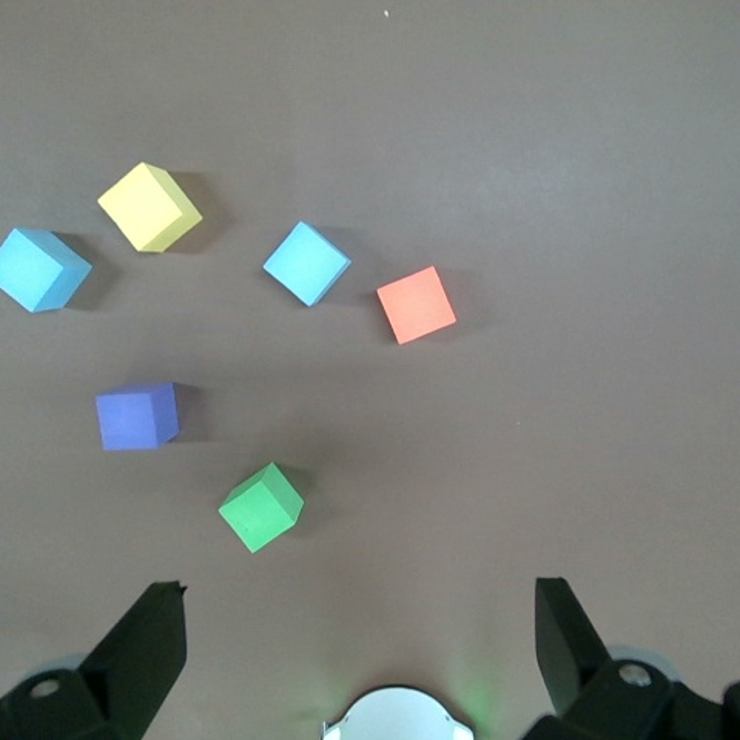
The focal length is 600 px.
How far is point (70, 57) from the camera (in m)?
0.62
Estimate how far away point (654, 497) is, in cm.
69.1
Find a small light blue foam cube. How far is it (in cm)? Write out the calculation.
Position in the image: (306, 262)
Opposite edges: (282, 243), (331, 284)
Span in the image = √((331 - 282)² + (284 - 243)²) = 64 px
Real span ≈ 6.2 cm
Depth = focal length × real span / span in the image = 600 × 6.2 / 64 = 58.1 cm
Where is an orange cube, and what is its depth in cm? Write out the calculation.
Position in the image: (418, 309)
Opposite edges: (387, 318), (444, 294)
Span in the image = √((444 - 387)² + (318 - 294)²) = 62 px
Real span ≈ 6.2 cm
Depth = focal length × real span / span in the image = 600 × 6.2 / 62 = 60.0 cm
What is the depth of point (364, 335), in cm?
66.4
